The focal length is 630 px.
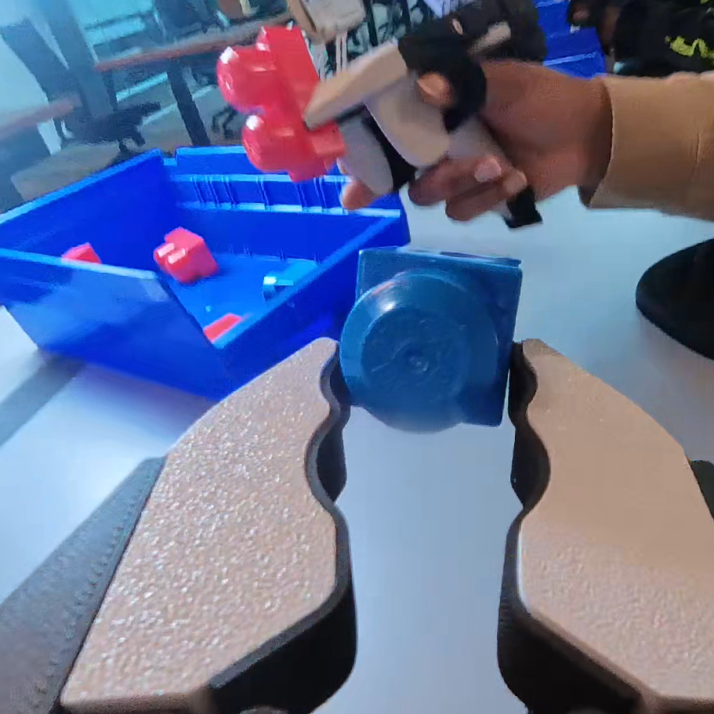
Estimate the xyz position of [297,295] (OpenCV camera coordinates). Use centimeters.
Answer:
(-3.4, -3.8, 42.6)

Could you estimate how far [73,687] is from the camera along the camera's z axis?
65mm

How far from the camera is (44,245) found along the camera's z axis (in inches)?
23.30

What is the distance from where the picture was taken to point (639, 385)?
33.4 cm

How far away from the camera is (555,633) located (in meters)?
0.065

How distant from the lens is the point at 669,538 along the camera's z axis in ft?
0.247

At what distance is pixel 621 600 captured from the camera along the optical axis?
0.068 metres

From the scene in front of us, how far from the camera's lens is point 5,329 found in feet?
2.119

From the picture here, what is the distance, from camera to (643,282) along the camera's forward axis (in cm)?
39.4

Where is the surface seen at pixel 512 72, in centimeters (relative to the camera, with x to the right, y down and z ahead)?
(8.8, -15.3, 34.4)

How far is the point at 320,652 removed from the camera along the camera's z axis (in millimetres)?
71
